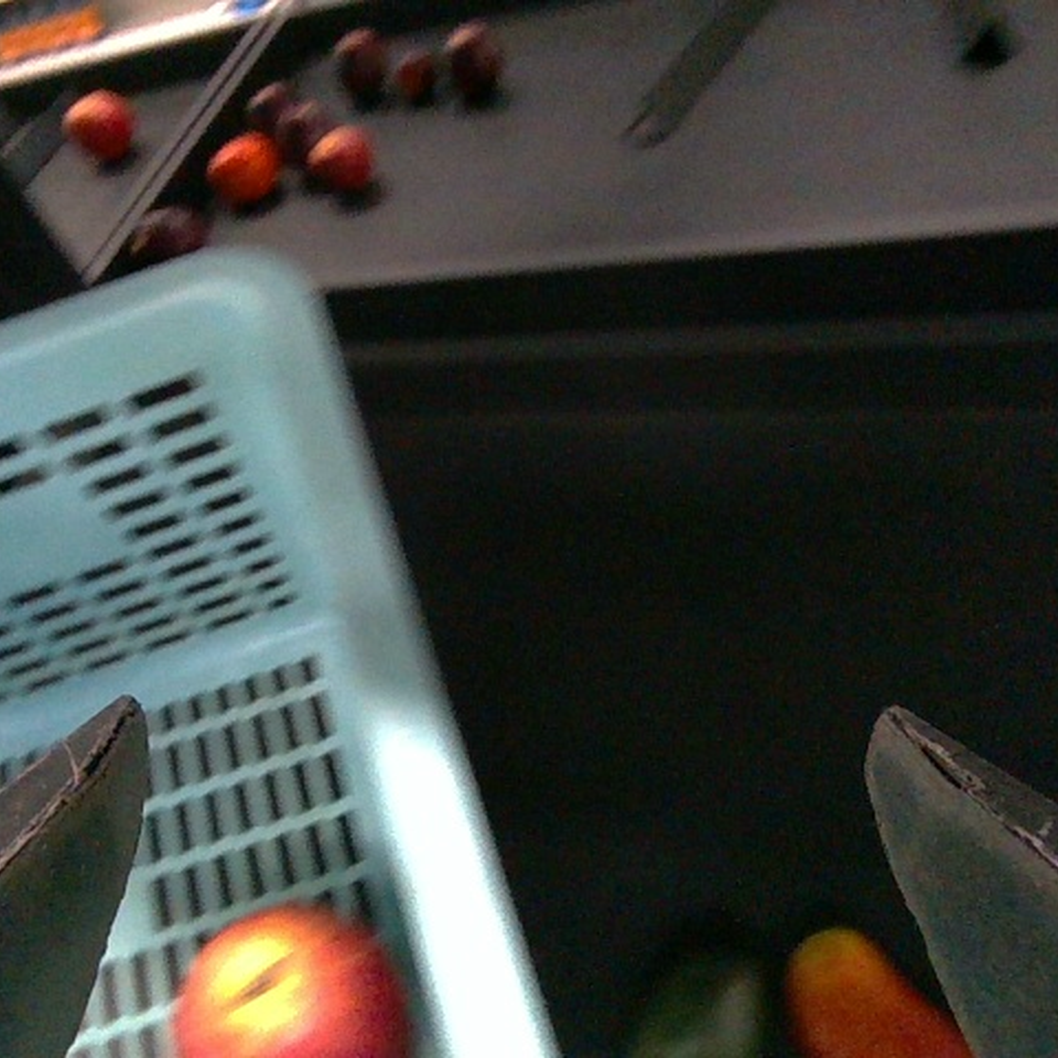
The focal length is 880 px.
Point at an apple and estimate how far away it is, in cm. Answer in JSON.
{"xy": [289, 990], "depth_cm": 26.4}
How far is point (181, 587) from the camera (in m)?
0.36
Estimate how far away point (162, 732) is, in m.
0.39
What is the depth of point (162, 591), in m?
0.36
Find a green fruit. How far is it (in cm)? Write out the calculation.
Location: (697, 1015)
Endpoints: (649, 1003), (772, 1003)
Size in pixels = 772 − 649 = 123 px
Physical size ≈ 5.9 cm
Depth = focal length × physical size / size in pixels = 880 × 5.9 / 123 = 42.2 cm
